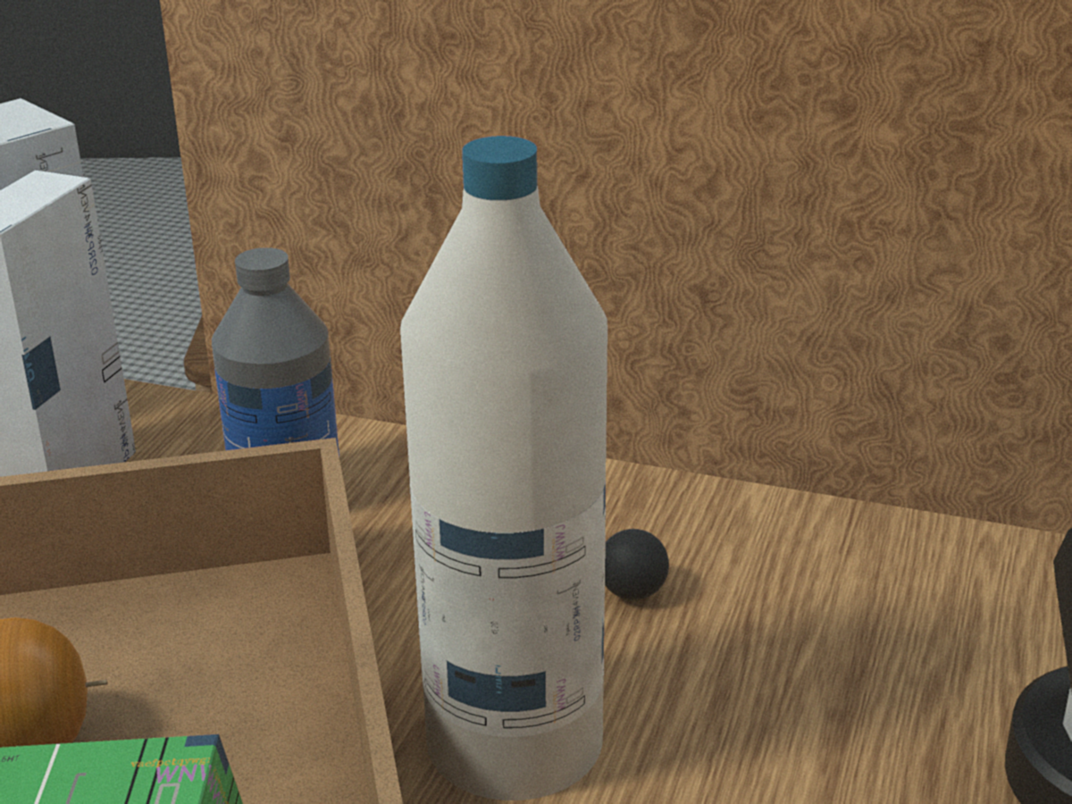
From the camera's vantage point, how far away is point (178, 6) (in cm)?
124.3

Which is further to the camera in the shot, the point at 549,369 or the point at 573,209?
the point at 573,209

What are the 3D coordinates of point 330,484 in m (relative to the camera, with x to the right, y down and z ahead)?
(-0.111, 0.045, 0.850)

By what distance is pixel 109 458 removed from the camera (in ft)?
3.263

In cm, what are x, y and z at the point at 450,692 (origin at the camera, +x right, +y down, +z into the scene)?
(-3.9, 13.5, 72.7)

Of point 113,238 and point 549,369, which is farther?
point 113,238

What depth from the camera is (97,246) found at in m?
0.945

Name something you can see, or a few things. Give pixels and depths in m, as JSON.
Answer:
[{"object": "box", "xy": [57, 332], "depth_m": 0.922}]

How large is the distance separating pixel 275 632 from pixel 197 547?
0.079 metres

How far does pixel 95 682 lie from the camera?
0.763 meters

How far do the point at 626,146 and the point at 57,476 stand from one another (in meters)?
0.514

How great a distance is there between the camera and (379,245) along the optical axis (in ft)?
4.238

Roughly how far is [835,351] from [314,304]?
44.2cm

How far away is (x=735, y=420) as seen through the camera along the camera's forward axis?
1.264m

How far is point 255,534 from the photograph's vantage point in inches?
35.52

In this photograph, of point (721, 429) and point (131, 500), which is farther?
point (721, 429)

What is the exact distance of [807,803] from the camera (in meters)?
0.744

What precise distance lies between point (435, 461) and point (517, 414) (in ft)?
0.155
